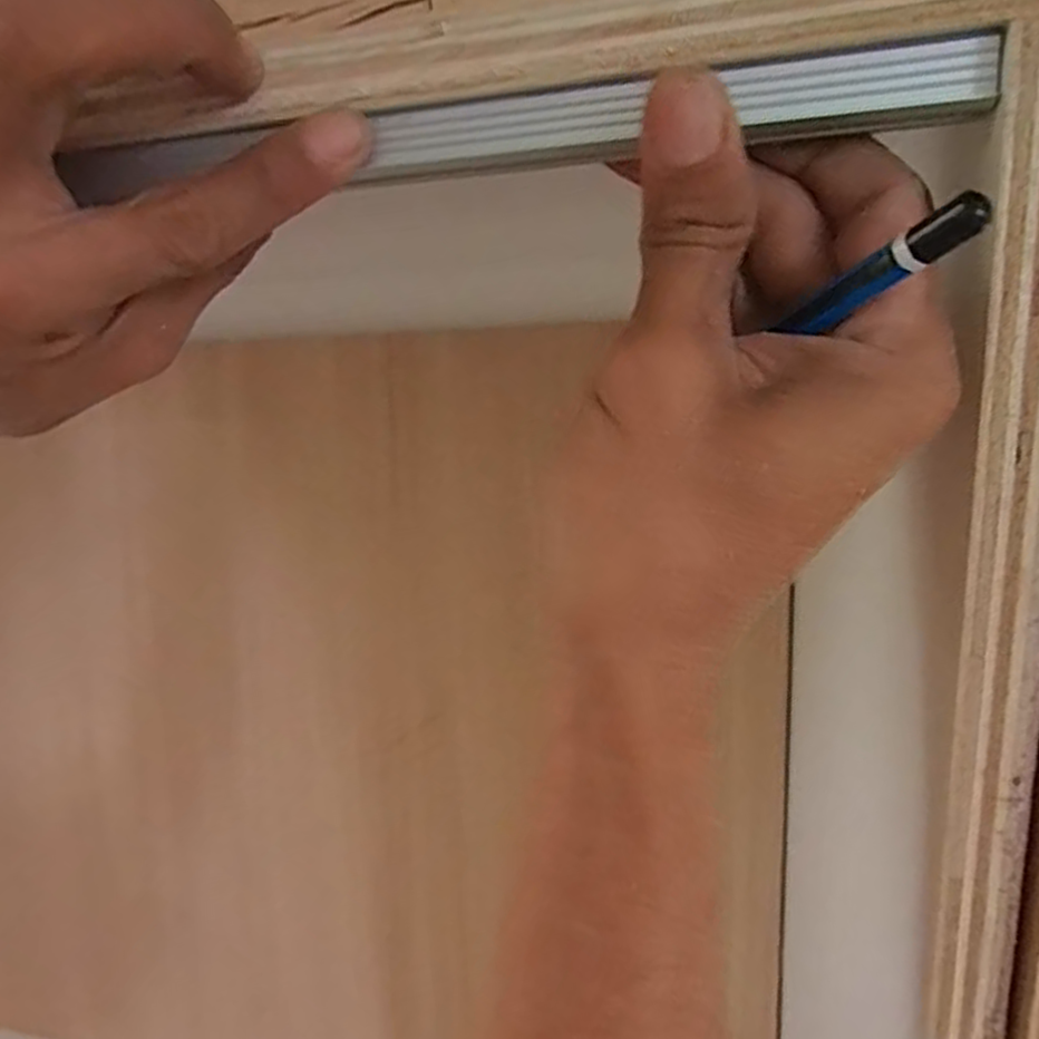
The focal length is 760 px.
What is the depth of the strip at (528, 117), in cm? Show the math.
Edges: (74, 197), (1000, 71)
True size ≈ 22.3 cm
Apparent size = √((1000 − 74)² + (197 − 71)²) = 935 px
Depth = focal length × true size ÷ apparent size = 760 × 22.3 ÷ 935 = 18.1 cm
